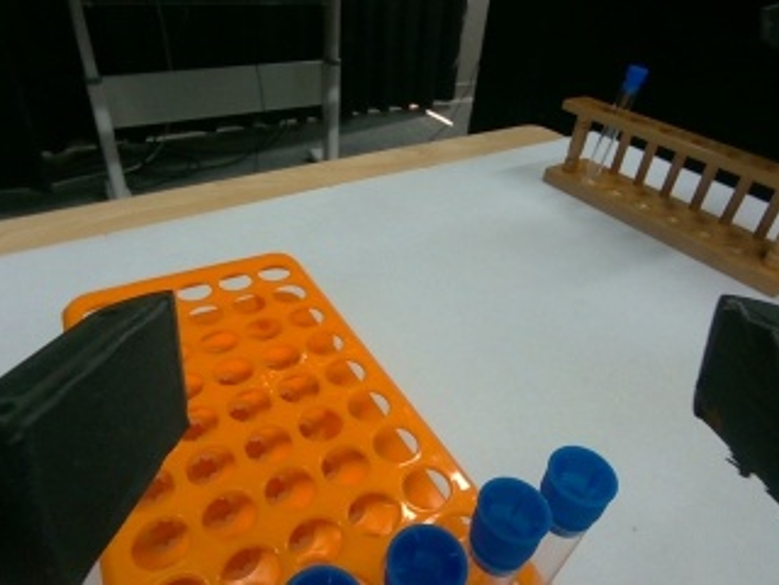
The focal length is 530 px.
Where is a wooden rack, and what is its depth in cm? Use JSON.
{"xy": [763, 262], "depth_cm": 42.4}
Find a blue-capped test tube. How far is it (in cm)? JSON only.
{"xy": [634, 71], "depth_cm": 46.5}
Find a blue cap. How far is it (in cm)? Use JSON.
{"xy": [580, 481], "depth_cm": 13.0}
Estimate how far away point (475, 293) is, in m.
0.39
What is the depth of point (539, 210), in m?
0.50
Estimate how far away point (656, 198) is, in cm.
50.9
